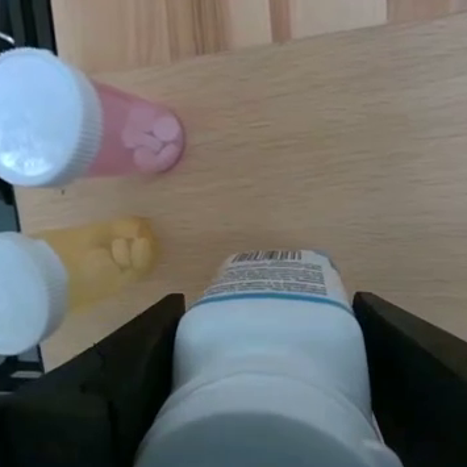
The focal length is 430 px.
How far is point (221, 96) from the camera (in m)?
0.13
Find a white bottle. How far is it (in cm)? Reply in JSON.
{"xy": [267, 408], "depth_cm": 5.8}
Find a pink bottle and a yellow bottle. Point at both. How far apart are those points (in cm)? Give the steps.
Pink bottle: pixel (62, 129), depth ~ 8.0 cm
Yellow bottle: pixel (24, 278), depth ~ 8.9 cm
Difference across the image ~ 3.1 cm
Depth difference = 8.9 - 8.0 = 0.9 cm
Distance = sqrt(difference across the image**2 + depth difference**2) = sqrt(3.1**2 + 0.9**2) = 3.2 cm
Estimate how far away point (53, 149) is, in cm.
8.1
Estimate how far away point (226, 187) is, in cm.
13.8
